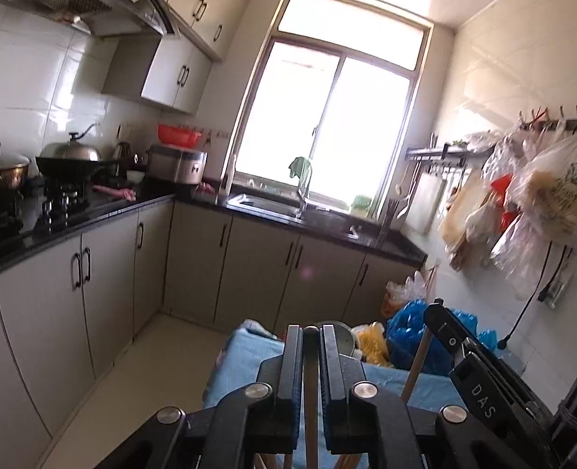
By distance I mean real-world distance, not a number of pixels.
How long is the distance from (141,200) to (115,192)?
0.135 metres

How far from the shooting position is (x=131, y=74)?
115.0 cm

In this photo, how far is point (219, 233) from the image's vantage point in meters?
1.523

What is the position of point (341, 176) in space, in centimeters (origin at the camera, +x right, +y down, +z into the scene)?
(38.1, -42.9, 203.8)

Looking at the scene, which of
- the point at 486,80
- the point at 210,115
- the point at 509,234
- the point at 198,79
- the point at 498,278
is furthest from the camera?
the point at 210,115

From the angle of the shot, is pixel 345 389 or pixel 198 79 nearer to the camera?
pixel 345 389

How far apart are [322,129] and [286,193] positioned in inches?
21.30

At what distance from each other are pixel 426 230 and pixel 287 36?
5.665 ft

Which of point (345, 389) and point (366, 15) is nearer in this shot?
point (345, 389)

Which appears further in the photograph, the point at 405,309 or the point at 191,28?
the point at 191,28

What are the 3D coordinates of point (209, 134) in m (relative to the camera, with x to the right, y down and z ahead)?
(-0.573, -0.727, 1.931)

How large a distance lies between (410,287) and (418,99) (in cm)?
138.0

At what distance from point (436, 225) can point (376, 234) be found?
0.471m

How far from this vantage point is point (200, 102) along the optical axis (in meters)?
1.875

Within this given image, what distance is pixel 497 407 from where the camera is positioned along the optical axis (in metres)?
0.080

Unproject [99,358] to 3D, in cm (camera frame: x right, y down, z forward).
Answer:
(-85.4, 51.9, 98.0)

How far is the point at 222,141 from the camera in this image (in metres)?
1.941

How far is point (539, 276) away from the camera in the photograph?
59.8 cm

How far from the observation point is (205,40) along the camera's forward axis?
1.400 meters

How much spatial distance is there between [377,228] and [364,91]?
1029mm

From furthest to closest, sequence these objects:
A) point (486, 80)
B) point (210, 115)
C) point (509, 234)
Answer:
1. point (210, 115)
2. point (486, 80)
3. point (509, 234)

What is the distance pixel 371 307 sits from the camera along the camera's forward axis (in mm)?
1548

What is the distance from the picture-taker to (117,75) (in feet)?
3.776
